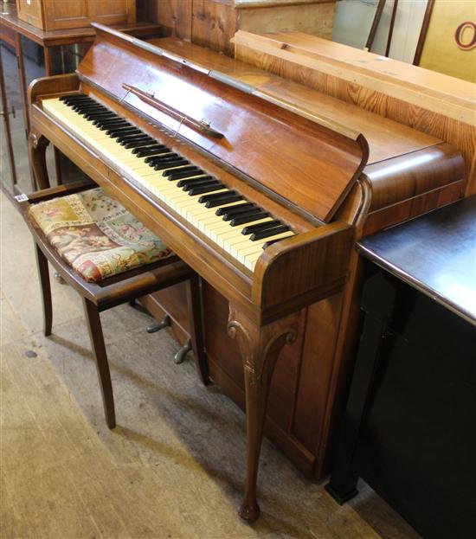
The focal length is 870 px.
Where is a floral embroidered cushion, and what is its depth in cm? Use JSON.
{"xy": [97, 234], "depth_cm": 282.2}
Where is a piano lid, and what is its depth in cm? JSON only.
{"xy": [230, 123], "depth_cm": 255.7}
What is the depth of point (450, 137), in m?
2.402
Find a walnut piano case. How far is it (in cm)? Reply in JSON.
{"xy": [223, 164], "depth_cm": 251.6}
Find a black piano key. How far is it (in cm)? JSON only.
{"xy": [268, 233], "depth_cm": 226.0}
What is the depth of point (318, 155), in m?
2.305
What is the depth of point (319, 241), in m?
2.153
